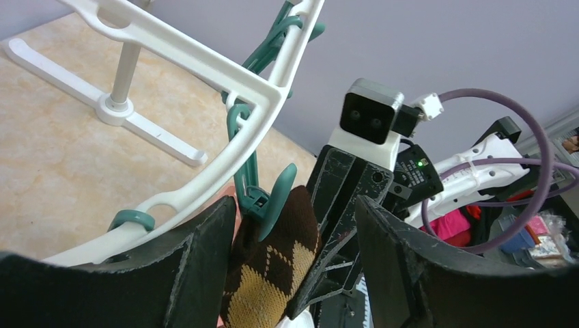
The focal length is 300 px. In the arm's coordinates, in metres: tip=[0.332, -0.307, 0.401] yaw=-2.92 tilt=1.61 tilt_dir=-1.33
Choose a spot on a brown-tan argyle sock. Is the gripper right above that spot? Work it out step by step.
Brown-tan argyle sock: pixel (270, 263)
Where the gripper would land: (275, 220)
Gap right in the image ≈ 0.006 m
Gap up in the image ≈ -0.017 m
Image right, in the arm's axes = (cos(yaw), sin(yaw)) = (cos(-2.92), sin(-2.92)) = (-0.976, -0.220)
Image up, in the arm's axes = (-sin(yaw), cos(yaw)) = (0.220, -0.976)
Move = gap right * image right + gap up * image up = 0.006 * (-0.976, -0.220) + (-0.017) * (0.220, -0.976) = (-0.010, 0.015) m
New position = tip + move = (0.332, -0.307) + (-0.010, 0.015) = (0.322, -0.292) m
Length of the move = sqrt((-0.010)^2 + 0.015^2) = 0.018 m
Lined up (within 0.02 m)? 0.018 < 0.02, so yes
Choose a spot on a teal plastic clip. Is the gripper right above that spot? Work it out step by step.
Teal plastic clip: pixel (260, 205)
Where the gripper would land: (275, 220)
Gap right in the image ≈ -0.012 m
Gap up in the image ≈ 0.003 m
Image right, in the arm's axes = (cos(yaw), sin(yaw)) = (cos(-2.92), sin(-2.92)) = (-0.976, -0.220)
Image up, in the arm's axes = (-sin(yaw), cos(yaw)) = (0.220, -0.976)
Move = gap right * image right + gap up * image up = -0.012 * (-0.976, -0.220) + 0.003 * (0.220, -0.976) = (0.012, 0.000) m
New position = tip + move = (0.332, -0.307) + (0.012, 0.000) = (0.344, -0.307) m
Length of the move = sqrt(0.012^2 + 0.000^2) = 0.012 m
Lined up (within 0.02 m)? 0.012 < 0.02, so yes
